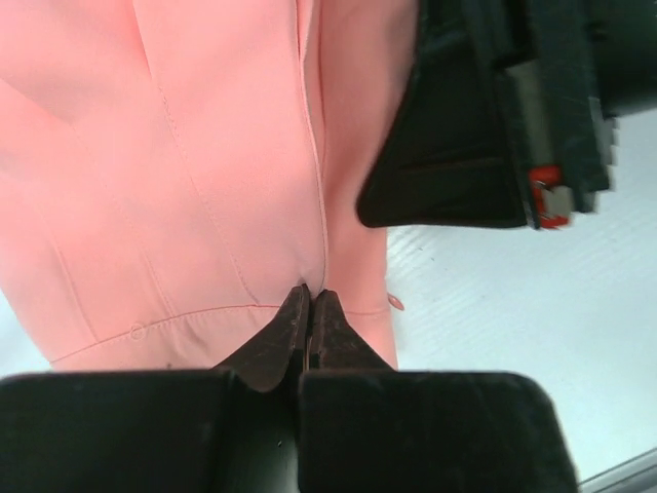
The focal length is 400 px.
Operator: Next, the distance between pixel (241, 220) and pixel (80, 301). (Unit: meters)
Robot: approx 0.106 meters
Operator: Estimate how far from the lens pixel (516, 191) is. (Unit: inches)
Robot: That's 5.1 inches.
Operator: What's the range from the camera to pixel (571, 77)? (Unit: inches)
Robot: Approximately 4.0 inches.
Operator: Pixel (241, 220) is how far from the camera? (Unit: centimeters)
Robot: Depth: 18.3 centimeters.
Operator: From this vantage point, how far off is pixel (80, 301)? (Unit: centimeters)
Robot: Its depth is about 21.3 centimeters.
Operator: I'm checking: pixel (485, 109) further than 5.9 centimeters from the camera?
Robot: yes
